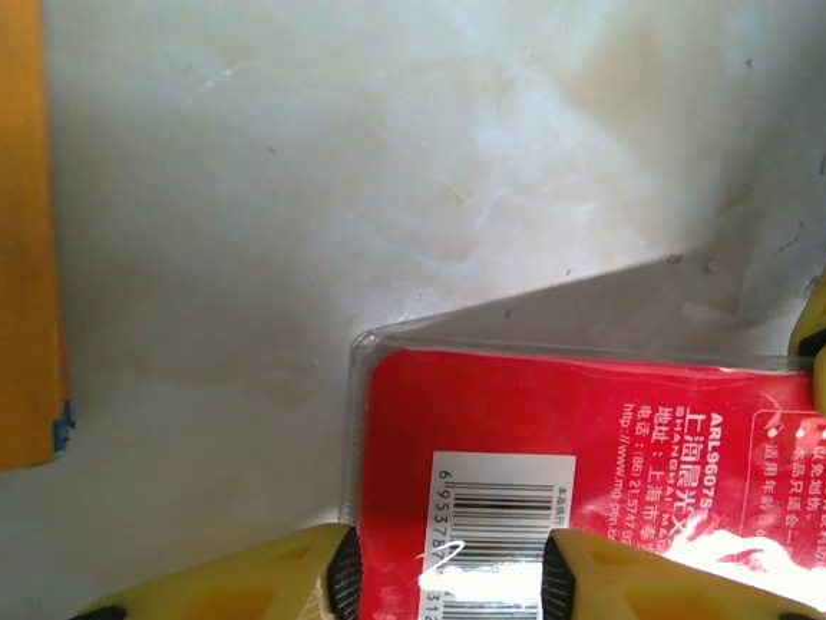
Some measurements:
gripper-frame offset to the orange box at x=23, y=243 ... Left 4.6 centimetres, up 5.6 centimetres, back 1.1 centimetres.
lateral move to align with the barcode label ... Right 1.0 centimetres.
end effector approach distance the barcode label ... 0.8 centimetres.
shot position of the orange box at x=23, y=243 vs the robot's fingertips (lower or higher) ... Higher.
